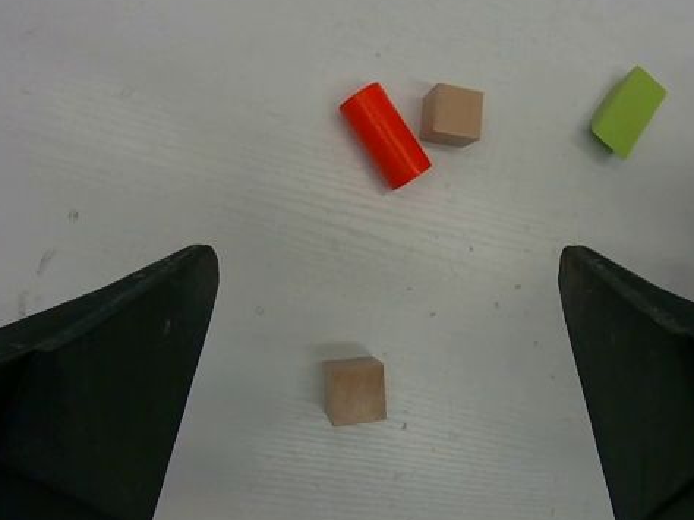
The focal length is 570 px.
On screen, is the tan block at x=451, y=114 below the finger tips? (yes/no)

No.

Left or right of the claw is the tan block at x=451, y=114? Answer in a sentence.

Compared with the jaws, the tan block at x=451, y=114 is off to the right.

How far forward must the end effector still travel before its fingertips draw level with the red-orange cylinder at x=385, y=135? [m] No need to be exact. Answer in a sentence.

Depth-wise, along the approach, the red-orange cylinder at x=385, y=135 lies in front of the fingers by 0.12 metres.

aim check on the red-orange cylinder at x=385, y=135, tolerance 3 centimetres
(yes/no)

no

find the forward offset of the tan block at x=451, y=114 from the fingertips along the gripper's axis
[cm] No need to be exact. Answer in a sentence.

In the gripper's forward direction, the gap from the tips to the tan block at x=451, y=114 measures 14 centimetres.

